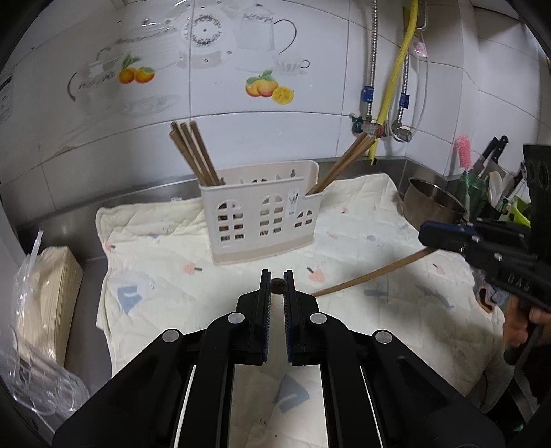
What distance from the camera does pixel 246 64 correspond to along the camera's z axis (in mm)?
294

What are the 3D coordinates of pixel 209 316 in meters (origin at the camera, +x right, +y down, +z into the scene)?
(-0.092, 0.127, 0.257)

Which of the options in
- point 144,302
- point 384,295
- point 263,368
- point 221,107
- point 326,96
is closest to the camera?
point 263,368

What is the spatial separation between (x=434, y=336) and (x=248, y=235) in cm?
33.7

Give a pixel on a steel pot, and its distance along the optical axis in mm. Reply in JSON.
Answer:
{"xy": [434, 203], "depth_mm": 381}

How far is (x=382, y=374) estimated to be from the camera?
4.8 centimetres

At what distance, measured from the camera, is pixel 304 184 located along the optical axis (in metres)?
0.31

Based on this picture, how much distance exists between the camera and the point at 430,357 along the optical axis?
0.19 meters

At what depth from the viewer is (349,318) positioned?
265 millimetres

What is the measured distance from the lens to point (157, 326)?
0.755 feet

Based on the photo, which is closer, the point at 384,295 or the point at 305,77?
the point at 384,295

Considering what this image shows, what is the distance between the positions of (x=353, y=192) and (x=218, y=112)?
374 mm

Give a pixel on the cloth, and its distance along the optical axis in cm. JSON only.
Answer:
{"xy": [362, 221], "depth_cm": 47.0}

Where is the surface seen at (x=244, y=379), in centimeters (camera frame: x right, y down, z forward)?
(-3.7, 17.8, 19.2)

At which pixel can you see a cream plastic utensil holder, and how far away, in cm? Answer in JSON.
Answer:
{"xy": [262, 214], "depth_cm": 31.0}

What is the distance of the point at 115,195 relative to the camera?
297 mm

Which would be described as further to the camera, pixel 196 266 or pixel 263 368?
pixel 196 266

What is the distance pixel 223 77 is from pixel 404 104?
45.6 cm

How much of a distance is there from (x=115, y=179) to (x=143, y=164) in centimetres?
6.3

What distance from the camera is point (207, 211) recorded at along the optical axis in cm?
28.1
